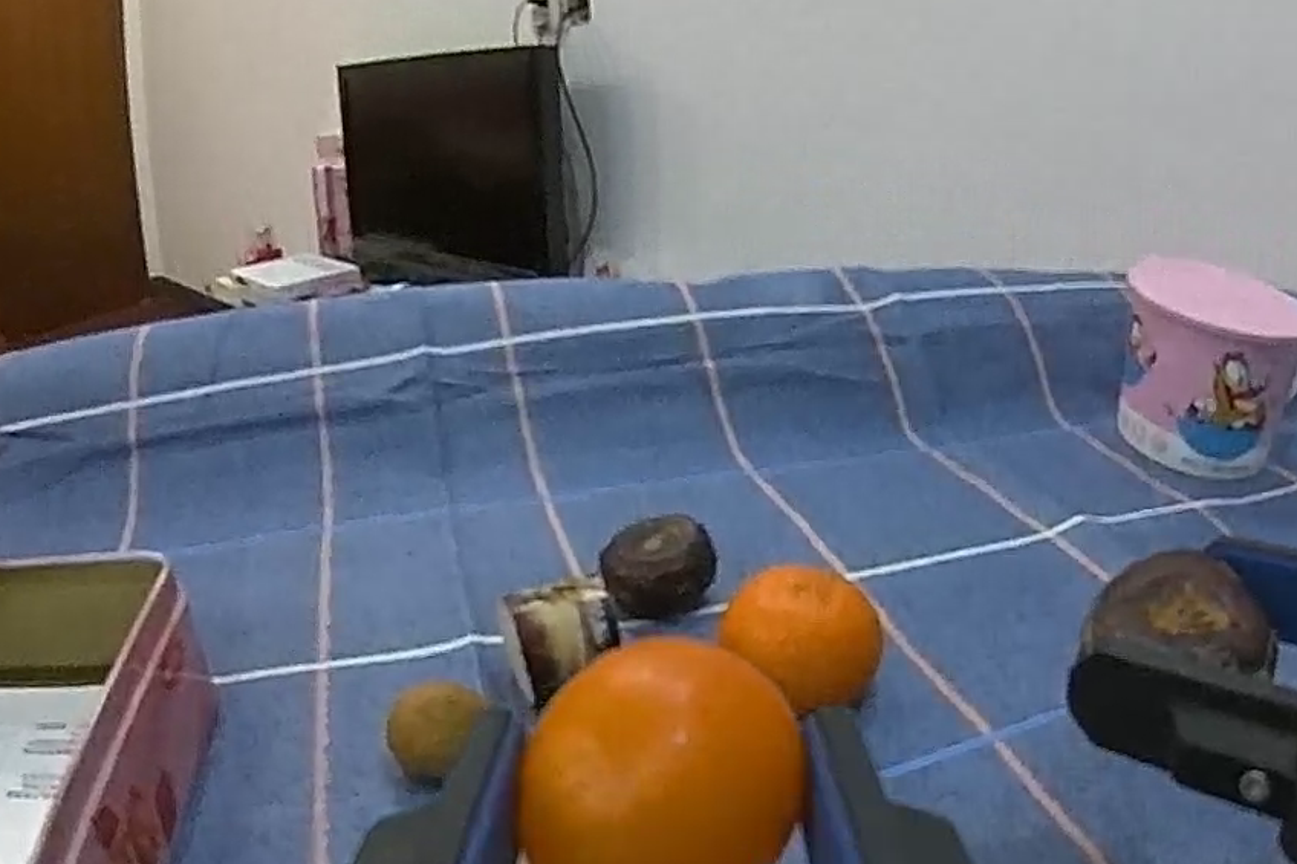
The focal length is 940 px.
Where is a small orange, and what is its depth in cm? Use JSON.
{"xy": [802, 626], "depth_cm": 24.6}
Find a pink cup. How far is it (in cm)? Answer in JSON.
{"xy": [1218, 343], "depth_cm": 36.6}
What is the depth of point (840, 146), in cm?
130.3
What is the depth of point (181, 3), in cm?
299.0
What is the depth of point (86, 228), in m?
3.60
